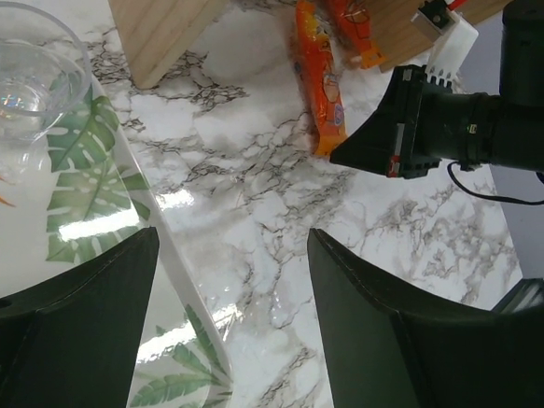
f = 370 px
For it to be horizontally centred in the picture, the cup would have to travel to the right.
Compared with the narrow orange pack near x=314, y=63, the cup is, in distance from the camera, closer.
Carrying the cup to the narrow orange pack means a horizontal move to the right in the frame.
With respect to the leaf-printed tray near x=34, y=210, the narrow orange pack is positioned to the right in the frame.
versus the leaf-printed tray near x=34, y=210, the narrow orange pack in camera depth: farther
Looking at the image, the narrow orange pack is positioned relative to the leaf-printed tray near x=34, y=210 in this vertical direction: up.
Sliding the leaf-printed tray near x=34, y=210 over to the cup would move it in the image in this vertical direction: up.
